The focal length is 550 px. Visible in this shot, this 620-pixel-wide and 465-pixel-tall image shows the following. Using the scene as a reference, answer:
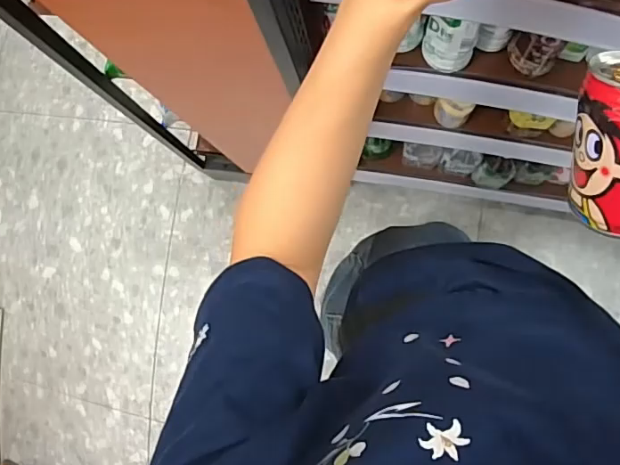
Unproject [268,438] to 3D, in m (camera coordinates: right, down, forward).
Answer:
(-0.022, 0.096, 0.244)

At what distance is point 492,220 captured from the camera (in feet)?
4.714

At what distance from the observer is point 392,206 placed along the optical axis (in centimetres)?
144.8

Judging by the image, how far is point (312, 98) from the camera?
0.979 feet

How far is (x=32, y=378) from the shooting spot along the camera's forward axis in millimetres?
1596

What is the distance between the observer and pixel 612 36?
0.499m

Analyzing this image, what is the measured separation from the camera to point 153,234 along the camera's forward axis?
1.573 m

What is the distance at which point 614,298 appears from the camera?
1364 mm

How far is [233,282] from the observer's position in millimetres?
358

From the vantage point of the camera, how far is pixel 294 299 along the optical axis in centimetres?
34.7

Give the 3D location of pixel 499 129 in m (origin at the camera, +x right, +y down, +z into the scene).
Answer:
(0.335, -0.188, 0.925)
